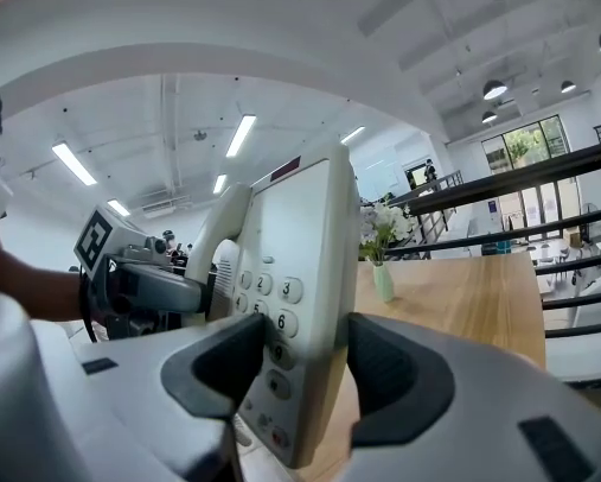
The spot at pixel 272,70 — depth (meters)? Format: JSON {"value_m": 0.944}
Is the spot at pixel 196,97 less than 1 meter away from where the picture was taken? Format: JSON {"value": false}
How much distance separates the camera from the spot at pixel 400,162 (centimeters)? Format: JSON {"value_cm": 424.9}
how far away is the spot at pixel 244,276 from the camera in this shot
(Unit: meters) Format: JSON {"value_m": 0.120}
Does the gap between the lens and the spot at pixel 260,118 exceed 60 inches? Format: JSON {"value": true}
